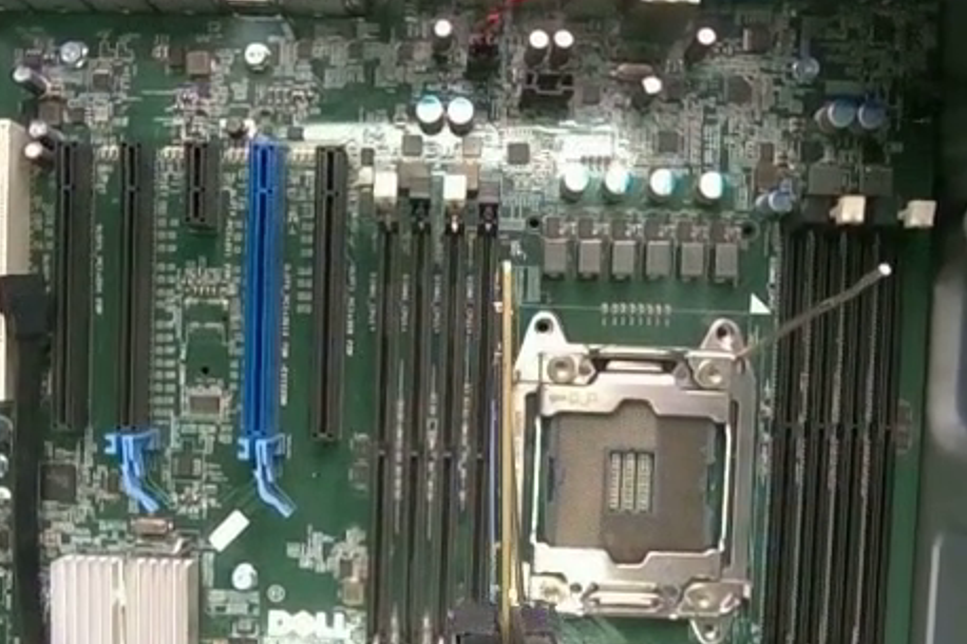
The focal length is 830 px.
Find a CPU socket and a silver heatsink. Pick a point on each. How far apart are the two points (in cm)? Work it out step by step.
CPU socket: at (638, 438), depth ≈ 25.9 cm
Silver heatsink: at (121, 611), depth ≈ 26.2 cm
Gap in the image plane ≈ 17.2 cm
Depth gap = 26.2 - 25.9 = 0.3 cm
Straight-line distance = sqrt(gap in the image plane^2 + depth gap^2) = sqrt(17.2^2 + 0.3^2) = 17.2 cm
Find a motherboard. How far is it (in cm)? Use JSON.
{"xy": [450, 305], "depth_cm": 26.0}
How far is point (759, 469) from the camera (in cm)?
26.1
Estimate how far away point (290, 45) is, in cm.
26.2
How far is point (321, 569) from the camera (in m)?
0.267
